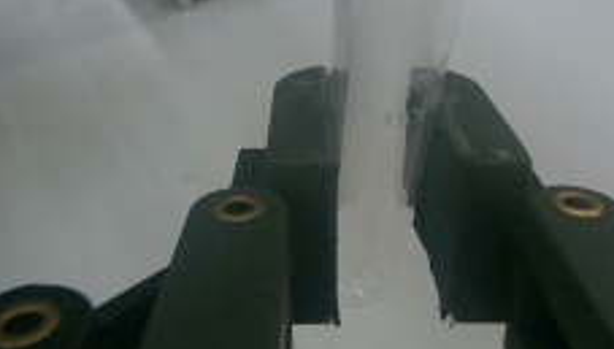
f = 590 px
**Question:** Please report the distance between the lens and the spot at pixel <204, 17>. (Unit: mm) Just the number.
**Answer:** 293

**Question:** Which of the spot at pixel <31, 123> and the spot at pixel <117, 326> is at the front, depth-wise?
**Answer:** spot at pixel <117, 326>

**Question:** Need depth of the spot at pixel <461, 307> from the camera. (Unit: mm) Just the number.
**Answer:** 84

